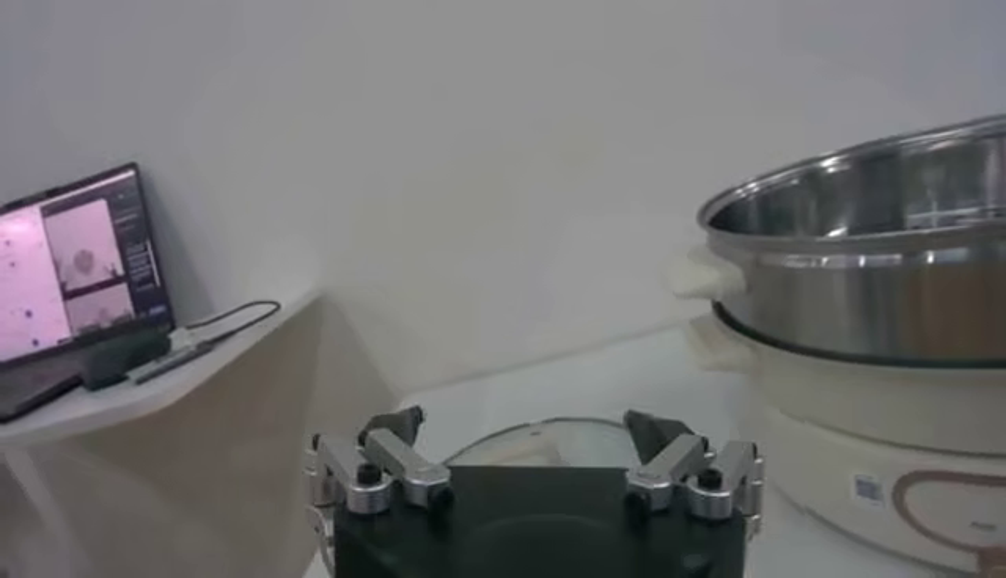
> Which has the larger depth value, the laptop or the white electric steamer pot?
the laptop
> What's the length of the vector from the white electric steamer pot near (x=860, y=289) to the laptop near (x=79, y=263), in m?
approx. 0.95 m
